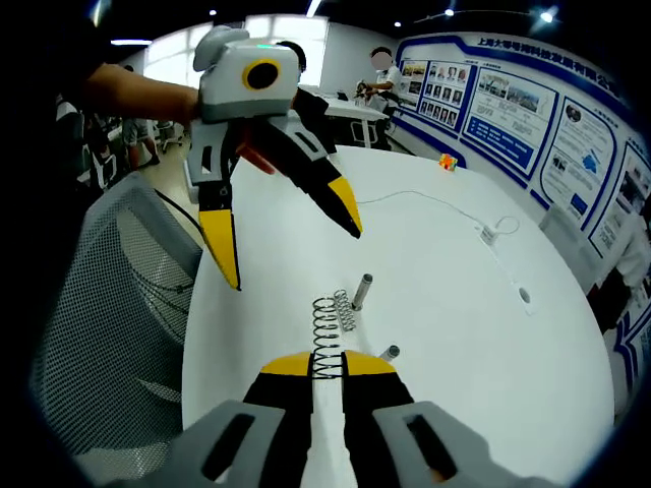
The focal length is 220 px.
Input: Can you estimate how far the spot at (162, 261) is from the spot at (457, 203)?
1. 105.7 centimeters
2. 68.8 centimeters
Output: 2
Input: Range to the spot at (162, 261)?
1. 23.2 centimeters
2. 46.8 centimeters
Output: 1
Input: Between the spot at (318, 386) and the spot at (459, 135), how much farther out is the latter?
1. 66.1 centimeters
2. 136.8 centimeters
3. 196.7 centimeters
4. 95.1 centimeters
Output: 3
